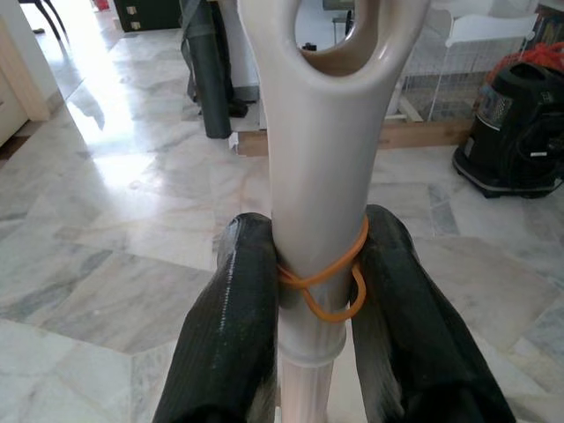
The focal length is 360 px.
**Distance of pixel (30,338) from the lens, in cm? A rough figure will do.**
~92 cm

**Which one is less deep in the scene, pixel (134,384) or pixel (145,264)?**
Pixel (134,384)

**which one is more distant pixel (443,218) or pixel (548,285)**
Pixel (443,218)

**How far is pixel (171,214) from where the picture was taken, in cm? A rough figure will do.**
~125 cm

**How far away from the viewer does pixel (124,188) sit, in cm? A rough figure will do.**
~137 cm

